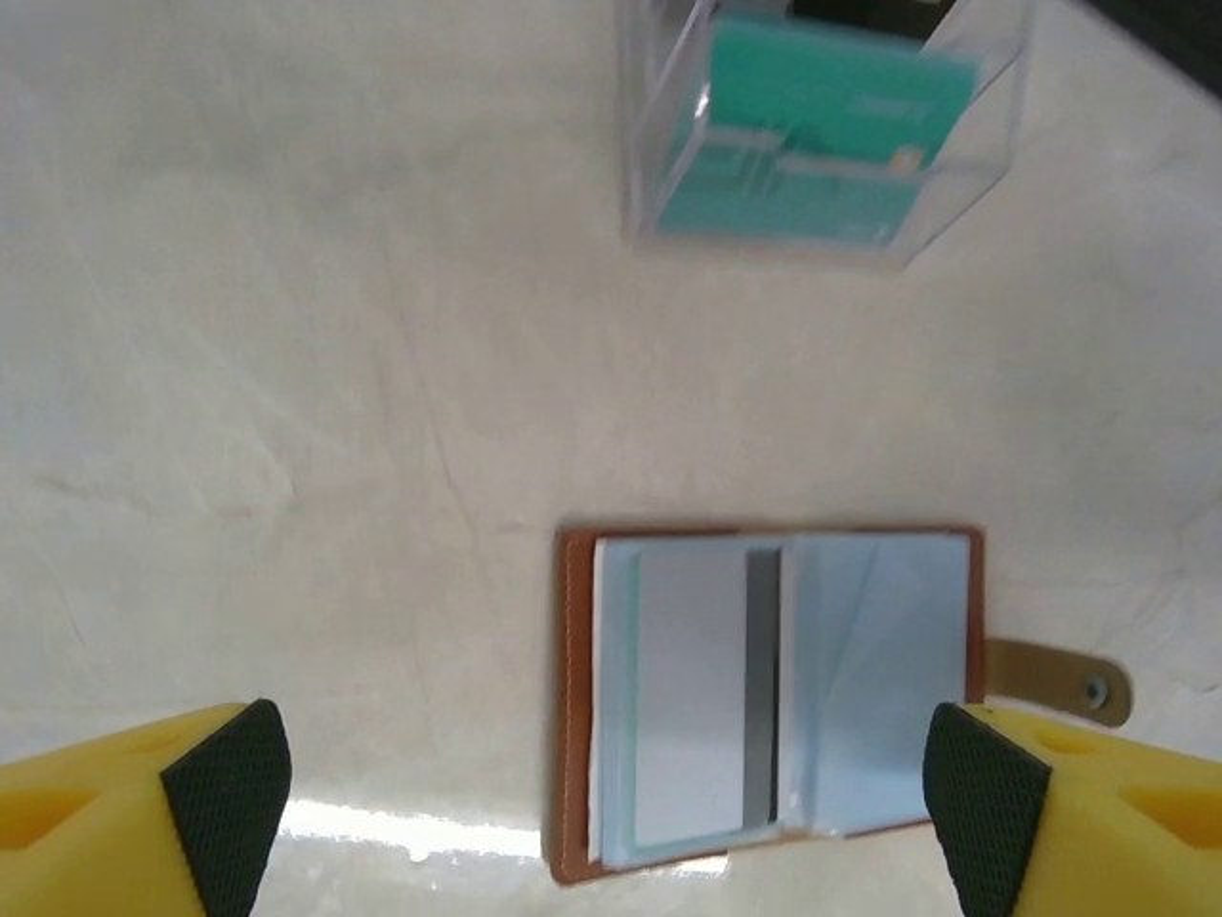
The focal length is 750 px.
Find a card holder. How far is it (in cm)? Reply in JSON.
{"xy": [850, 778], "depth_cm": 24.2}
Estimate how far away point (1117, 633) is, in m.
0.298
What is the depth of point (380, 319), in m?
0.204
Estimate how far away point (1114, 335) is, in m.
0.296
